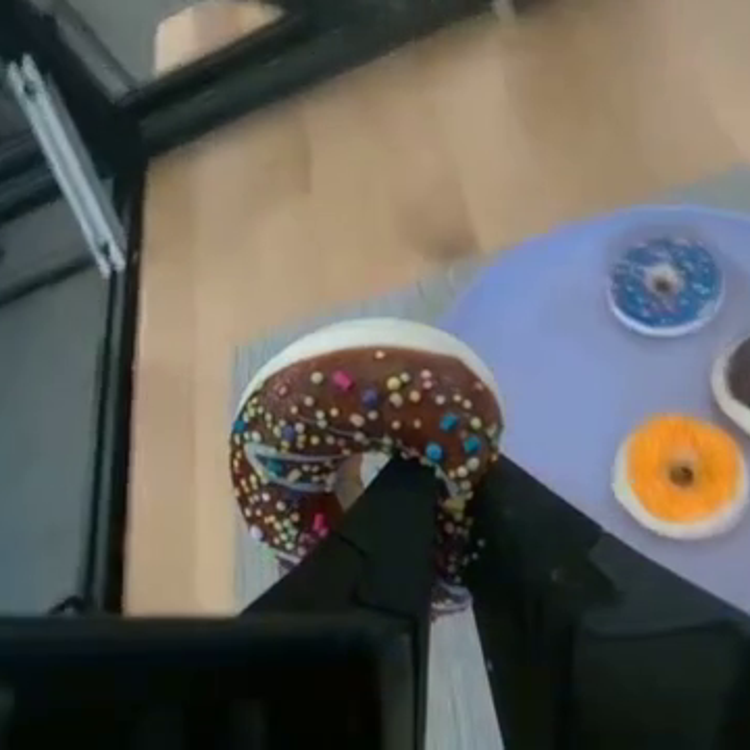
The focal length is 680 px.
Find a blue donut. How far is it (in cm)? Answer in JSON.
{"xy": [665, 290], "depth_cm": 31.1}
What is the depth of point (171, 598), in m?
0.346
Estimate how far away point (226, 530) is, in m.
0.354
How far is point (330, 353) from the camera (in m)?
0.104
